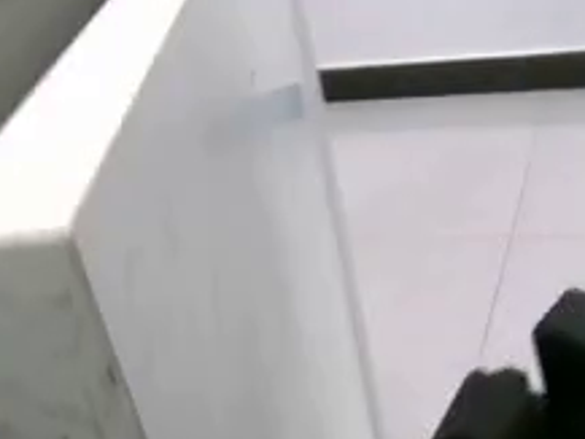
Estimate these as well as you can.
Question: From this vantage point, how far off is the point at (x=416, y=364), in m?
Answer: 1.211 meters

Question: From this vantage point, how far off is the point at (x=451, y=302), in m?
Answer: 1.317 meters

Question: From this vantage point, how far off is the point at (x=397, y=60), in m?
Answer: 1.910 meters

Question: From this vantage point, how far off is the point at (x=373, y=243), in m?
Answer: 1.520 meters

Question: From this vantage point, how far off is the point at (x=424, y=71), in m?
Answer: 1.898 meters

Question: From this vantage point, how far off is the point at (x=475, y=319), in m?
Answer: 1.270 meters

